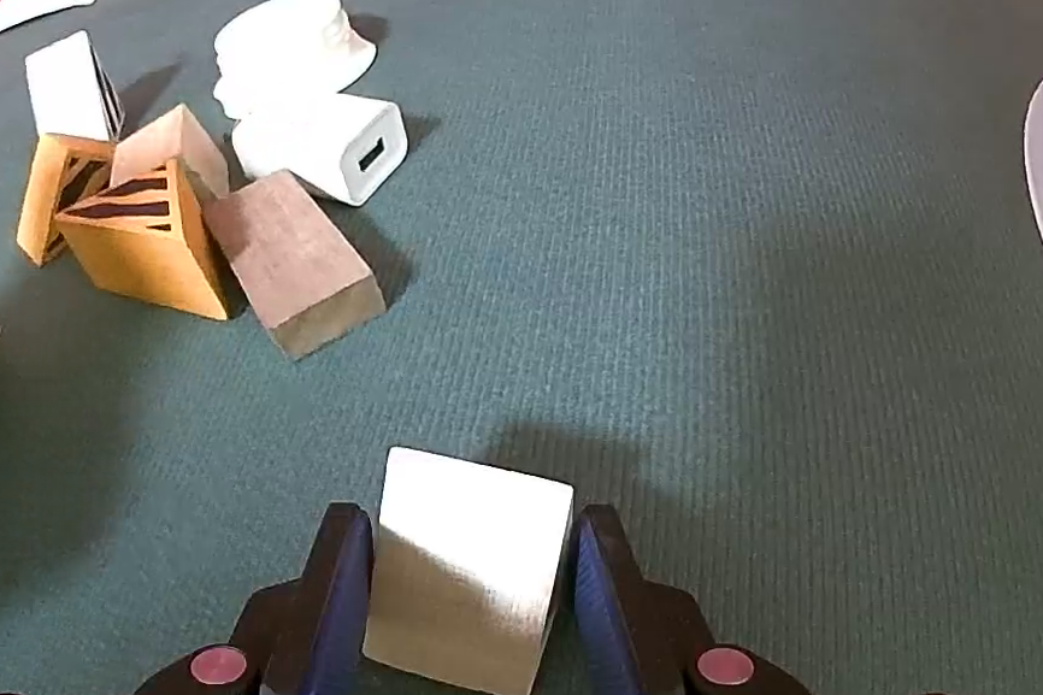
[INFO] the brown block at column 306, row 284 grip opening: 0.03 metres
[INFO] 3D distance between the pale block at column 466, row 567 and the brown block at column 306, row 284: 0.08 metres
